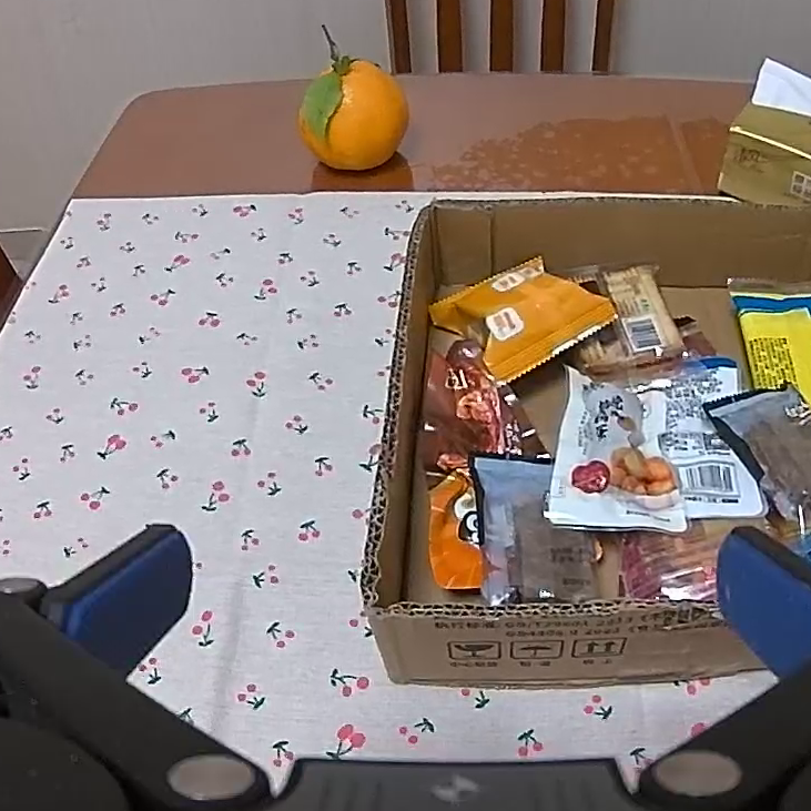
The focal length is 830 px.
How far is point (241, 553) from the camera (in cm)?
37.5
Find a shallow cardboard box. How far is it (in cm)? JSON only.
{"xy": [554, 642], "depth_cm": 28.9}
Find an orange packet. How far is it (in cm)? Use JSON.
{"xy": [520, 315], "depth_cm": 40.0}
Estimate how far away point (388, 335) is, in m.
0.475
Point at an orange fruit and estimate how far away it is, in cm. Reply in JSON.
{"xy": [354, 121], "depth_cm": 54.9}
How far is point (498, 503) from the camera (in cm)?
33.9
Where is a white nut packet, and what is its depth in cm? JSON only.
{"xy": [615, 454], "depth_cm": 35.4}
